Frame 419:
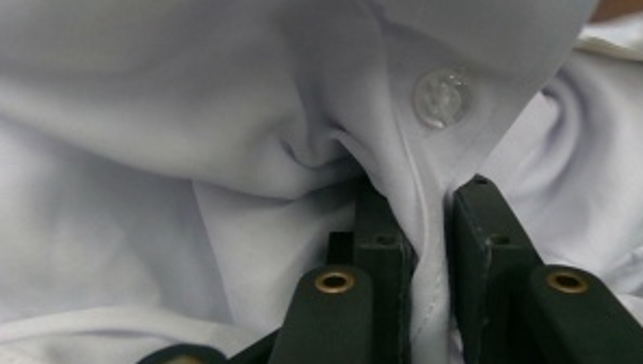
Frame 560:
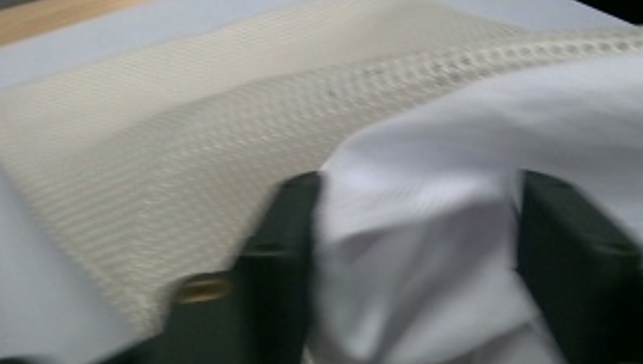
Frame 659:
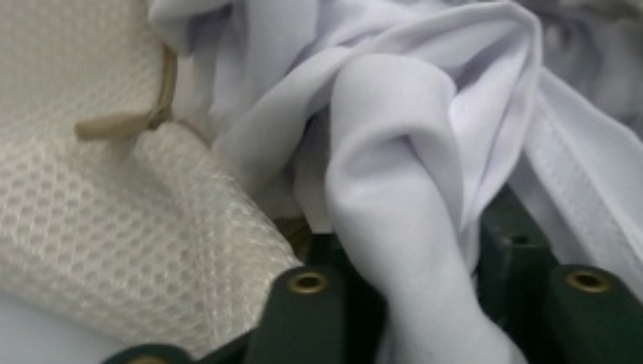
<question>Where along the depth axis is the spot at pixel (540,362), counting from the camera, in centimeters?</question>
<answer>7.1 cm.</answer>
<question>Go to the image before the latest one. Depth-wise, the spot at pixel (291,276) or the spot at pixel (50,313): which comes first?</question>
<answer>The spot at pixel (291,276).</answer>
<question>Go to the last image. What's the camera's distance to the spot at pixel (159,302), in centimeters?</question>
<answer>10.7 cm.</answer>
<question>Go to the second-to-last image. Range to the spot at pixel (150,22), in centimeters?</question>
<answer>34.9 cm.</answer>
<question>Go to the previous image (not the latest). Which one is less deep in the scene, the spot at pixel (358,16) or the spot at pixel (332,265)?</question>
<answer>The spot at pixel (332,265).</answer>
